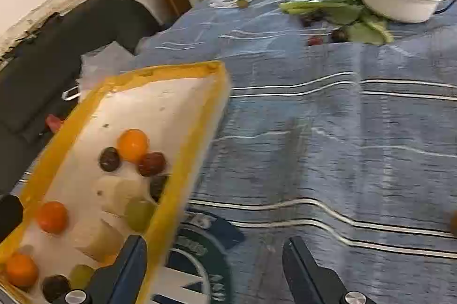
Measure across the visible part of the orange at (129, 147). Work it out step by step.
Actual size ≈ 3.4 cm
Opposite edges: (121, 156), (144, 133)
Size in pixels = √((144 − 121)² + (156 − 133)²) = 33 px
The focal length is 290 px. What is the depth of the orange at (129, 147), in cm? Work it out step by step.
Distance = focal length × actual size / size in pixels = 290 × 3.4 / 33 = 29.9 cm
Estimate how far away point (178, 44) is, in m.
0.477
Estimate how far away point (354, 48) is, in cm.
27.1
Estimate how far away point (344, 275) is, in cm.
15.4
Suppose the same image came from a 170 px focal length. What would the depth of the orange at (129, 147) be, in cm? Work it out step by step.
Distance = focal length × actual size / size in pixels = 170 × 3.4 / 33 = 17.5 cm
